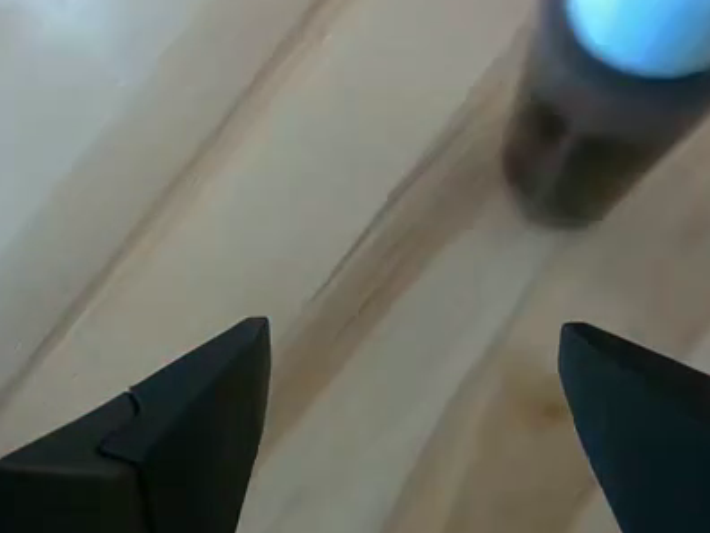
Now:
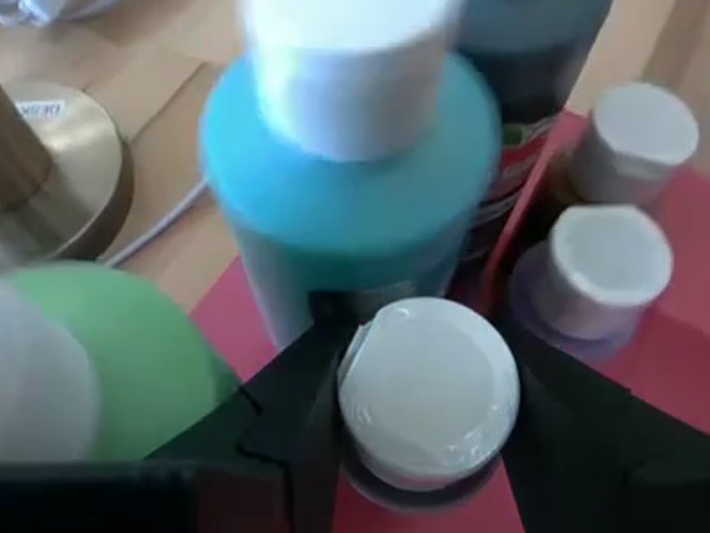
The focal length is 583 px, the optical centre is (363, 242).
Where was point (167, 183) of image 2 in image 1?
out of view
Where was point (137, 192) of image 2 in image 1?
out of view
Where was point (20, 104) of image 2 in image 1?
out of view
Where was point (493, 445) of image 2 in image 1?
moved
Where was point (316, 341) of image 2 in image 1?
on the gripper
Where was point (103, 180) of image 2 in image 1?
out of view
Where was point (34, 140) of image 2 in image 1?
out of view
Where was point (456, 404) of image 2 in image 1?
out of view
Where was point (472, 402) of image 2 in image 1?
out of view
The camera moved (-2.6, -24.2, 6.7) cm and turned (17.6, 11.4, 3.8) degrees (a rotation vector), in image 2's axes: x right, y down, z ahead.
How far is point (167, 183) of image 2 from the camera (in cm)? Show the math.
Match in image 1: out of view, so can't triangulate
Estimated depth ≈ 25.0 cm
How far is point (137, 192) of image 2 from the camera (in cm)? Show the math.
Match in image 1: out of view, so can't triangulate
Estimated depth ≈ 24.8 cm
